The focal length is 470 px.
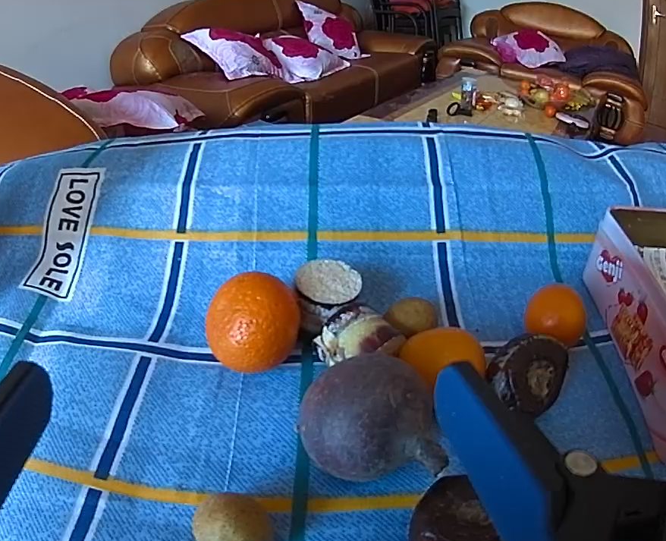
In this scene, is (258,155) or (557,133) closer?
(258,155)

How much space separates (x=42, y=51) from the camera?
1719 millimetres

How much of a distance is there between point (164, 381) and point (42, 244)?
139mm

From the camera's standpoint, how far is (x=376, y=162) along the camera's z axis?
0.956ft

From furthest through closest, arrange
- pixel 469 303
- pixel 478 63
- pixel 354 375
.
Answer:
pixel 478 63 > pixel 469 303 > pixel 354 375

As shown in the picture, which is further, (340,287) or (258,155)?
(258,155)

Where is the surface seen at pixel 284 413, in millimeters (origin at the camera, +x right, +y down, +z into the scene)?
(-20, 62, 195)

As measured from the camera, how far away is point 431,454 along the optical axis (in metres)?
0.15

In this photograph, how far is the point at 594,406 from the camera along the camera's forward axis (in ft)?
0.64

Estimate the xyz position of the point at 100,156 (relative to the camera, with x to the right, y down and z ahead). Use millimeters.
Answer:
(-162, -80, 290)

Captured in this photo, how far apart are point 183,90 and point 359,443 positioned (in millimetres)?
1963

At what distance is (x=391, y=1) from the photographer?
3.36m

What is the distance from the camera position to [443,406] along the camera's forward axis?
0.11 m

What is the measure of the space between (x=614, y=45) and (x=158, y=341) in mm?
3830

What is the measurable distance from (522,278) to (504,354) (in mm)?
97

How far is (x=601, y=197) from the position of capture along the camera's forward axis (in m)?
0.29

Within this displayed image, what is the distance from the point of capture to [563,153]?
30.1cm

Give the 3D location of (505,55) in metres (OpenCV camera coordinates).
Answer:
(1.291, -1.461, 2.892)

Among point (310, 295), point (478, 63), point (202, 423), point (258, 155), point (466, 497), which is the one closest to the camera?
point (466, 497)

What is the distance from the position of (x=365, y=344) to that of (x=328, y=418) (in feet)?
0.16

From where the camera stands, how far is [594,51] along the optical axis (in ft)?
8.96

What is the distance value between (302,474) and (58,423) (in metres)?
0.11

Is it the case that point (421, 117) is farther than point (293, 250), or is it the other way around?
point (421, 117)
